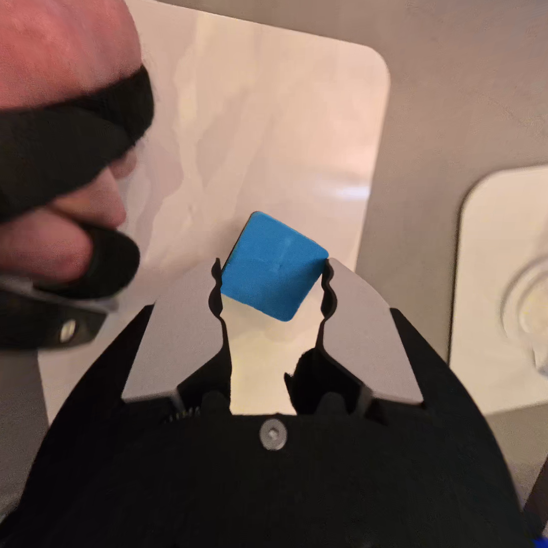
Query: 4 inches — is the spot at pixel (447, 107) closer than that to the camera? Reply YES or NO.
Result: NO
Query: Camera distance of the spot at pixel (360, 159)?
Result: around 6.3 inches
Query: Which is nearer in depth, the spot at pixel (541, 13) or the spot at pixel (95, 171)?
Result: the spot at pixel (95, 171)
